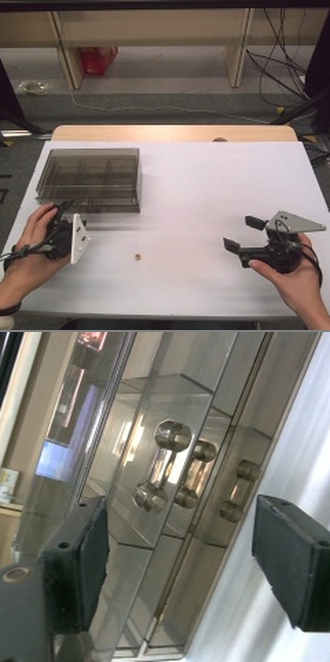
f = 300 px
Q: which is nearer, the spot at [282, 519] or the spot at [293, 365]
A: The spot at [282, 519].
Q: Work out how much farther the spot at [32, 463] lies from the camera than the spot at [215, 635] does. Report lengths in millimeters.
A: 1167 mm.
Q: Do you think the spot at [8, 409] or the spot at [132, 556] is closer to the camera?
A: The spot at [132, 556].
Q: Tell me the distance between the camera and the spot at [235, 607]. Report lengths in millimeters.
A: 180 mm.
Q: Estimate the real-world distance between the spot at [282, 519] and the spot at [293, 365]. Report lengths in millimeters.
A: 120 mm.
